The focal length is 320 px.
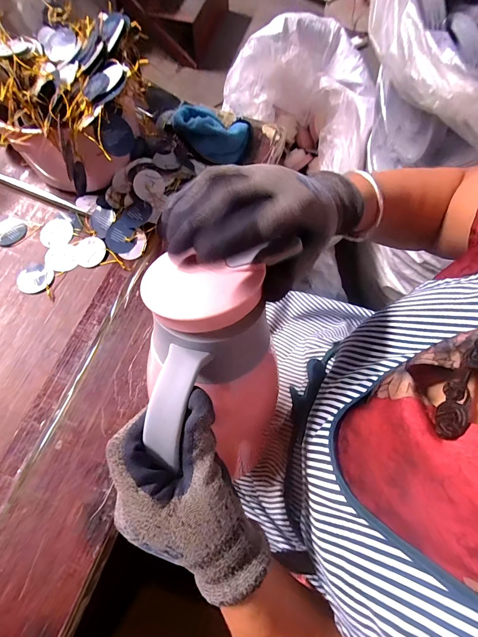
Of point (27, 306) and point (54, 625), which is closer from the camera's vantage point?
point (54, 625)

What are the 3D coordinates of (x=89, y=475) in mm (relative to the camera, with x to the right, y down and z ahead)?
(-189, 199, 402)

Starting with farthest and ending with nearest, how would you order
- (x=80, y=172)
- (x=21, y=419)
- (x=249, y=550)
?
(x=80, y=172)
(x=21, y=419)
(x=249, y=550)

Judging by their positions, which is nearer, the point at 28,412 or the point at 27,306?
the point at 28,412

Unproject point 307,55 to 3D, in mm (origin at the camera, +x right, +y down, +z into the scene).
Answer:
(145, -556, 671)

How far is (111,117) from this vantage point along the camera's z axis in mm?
419

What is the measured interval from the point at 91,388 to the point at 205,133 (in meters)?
0.451

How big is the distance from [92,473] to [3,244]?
392mm

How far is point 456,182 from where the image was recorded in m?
0.341

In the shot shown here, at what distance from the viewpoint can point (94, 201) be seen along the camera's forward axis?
1.763ft

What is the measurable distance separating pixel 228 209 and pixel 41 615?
1.567 feet

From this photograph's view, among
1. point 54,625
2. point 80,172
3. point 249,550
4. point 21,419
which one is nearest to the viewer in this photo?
point 249,550

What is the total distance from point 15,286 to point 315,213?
0.476m

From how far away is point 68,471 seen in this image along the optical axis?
0.403 metres

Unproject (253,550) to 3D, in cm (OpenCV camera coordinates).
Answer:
(1.0, 15.7, 21.5)

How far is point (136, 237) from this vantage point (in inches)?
19.97

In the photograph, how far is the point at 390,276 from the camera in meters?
0.785

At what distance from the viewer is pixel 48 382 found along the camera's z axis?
0.442m

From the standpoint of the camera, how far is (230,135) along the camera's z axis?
0.556 meters

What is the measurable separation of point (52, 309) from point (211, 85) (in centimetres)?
164.7

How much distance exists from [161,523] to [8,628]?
1.110 feet

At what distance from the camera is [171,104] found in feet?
2.112

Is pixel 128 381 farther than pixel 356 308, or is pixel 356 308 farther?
pixel 356 308
